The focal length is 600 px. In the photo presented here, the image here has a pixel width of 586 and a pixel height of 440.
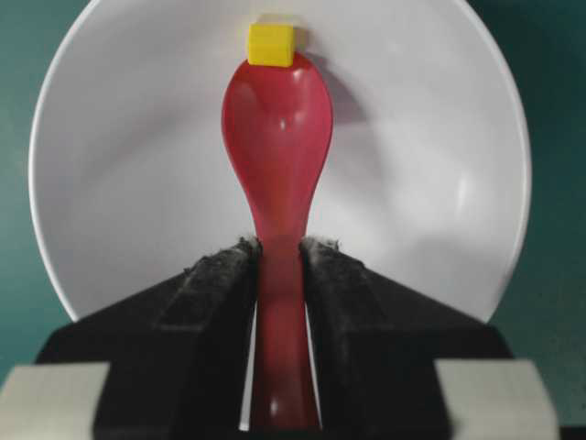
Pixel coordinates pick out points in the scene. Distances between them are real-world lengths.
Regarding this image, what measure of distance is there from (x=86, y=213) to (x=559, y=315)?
17.7 cm

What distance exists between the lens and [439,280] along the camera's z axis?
19.0 centimetres

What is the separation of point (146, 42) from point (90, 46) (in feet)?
0.062

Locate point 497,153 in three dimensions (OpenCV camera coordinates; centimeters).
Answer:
(5.9, -2.1, 16.8)

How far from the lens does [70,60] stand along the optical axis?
187 millimetres

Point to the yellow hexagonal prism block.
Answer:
(271,42)

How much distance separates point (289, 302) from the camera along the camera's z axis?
0.155 meters

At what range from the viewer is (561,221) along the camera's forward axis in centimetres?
22.2

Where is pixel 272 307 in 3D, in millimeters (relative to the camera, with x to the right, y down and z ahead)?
(-4, 21, 155)

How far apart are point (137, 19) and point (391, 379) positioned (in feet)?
0.518

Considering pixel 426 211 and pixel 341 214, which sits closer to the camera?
pixel 426 211

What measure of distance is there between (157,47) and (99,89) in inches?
0.95

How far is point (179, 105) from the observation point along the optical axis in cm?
22.1

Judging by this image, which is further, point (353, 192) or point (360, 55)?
point (353, 192)

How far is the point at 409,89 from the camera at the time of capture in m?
0.198

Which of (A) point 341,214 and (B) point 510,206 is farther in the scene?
(A) point 341,214

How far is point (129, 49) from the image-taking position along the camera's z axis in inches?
7.82

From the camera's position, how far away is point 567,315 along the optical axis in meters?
0.224

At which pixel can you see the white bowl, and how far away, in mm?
(430, 183), 203 mm
